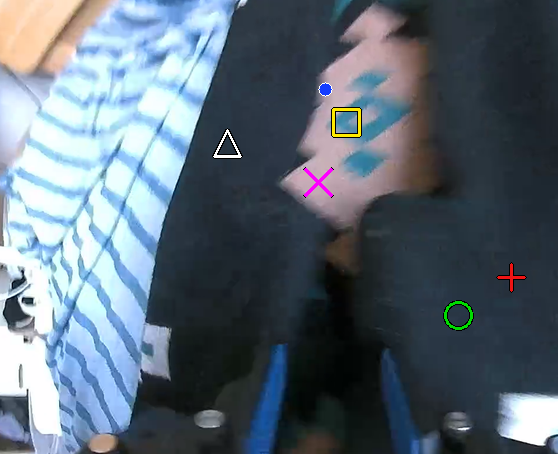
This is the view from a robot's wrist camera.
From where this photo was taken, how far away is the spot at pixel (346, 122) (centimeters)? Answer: 15.6cm
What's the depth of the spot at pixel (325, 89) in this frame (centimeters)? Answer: 16.5cm
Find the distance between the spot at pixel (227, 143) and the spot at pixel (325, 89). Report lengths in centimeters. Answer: 5.4cm
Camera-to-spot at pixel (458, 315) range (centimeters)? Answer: 10.9cm
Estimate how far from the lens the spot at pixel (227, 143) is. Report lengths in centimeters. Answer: 17.2cm
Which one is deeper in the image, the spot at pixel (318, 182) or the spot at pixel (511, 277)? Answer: the spot at pixel (318, 182)
